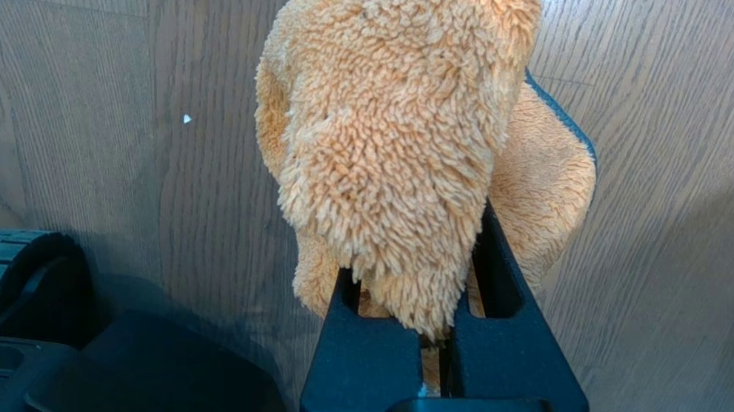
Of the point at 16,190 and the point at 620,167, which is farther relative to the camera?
the point at 16,190

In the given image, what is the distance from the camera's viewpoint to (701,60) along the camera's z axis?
1.241 ft

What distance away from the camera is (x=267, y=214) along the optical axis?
1.557ft

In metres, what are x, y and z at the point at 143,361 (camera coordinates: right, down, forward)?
(-0.198, 0.136, 0.425)

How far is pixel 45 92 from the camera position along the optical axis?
424 millimetres

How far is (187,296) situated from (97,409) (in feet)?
0.70

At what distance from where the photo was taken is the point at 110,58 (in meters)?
0.41

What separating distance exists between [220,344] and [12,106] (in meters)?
0.32

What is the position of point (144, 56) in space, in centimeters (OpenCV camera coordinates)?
(-19.4, -13.0, 40.7)

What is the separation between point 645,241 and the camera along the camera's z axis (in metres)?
0.46

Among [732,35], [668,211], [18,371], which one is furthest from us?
[668,211]

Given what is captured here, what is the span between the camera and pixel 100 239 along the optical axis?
19.49 inches

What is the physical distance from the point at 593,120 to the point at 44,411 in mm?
454

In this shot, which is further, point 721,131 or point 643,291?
point 643,291

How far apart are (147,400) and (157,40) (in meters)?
0.29

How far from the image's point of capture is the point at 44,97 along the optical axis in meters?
0.43

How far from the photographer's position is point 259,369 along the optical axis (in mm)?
526
